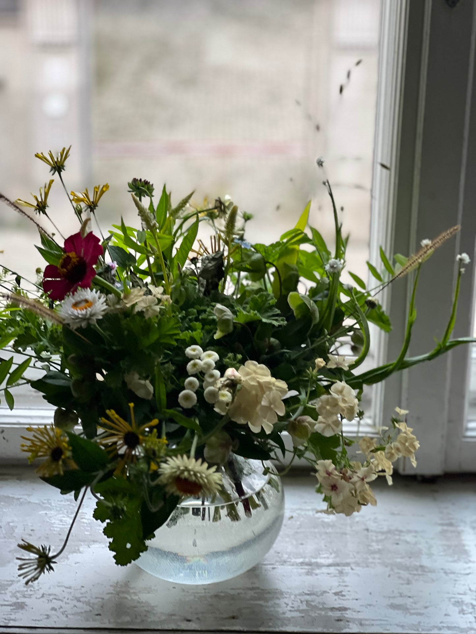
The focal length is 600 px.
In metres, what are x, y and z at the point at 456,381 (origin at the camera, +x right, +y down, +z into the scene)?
(0.38, 0.11, 1.04)

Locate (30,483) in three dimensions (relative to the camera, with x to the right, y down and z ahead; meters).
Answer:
(-0.35, 0.28, 1.02)

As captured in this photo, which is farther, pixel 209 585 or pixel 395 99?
pixel 395 99

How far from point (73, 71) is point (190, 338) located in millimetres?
665

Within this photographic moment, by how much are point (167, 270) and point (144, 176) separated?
1.45 feet

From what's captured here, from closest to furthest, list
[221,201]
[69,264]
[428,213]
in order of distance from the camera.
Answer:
[69,264], [221,201], [428,213]

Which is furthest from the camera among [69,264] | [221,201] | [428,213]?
[428,213]

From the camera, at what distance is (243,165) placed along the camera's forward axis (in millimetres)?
1088

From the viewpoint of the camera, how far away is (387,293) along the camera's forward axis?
1.02 metres

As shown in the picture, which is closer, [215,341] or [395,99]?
[215,341]

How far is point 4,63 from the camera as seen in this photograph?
107cm

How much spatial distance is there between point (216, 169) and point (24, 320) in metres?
0.54

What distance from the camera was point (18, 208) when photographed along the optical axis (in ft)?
2.14

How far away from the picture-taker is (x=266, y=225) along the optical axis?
1.10 m

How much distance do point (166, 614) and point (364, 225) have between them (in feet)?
2.33

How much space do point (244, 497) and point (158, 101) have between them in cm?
71

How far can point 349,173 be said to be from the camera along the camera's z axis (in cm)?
107

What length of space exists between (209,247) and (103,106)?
0.32 meters

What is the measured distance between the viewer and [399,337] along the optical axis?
1019 millimetres

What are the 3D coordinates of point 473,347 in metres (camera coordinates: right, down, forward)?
(0.44, 0.06, 1.12)

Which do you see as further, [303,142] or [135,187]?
[303,142]

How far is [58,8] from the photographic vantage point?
3.37 feet

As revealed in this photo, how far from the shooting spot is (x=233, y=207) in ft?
2.20
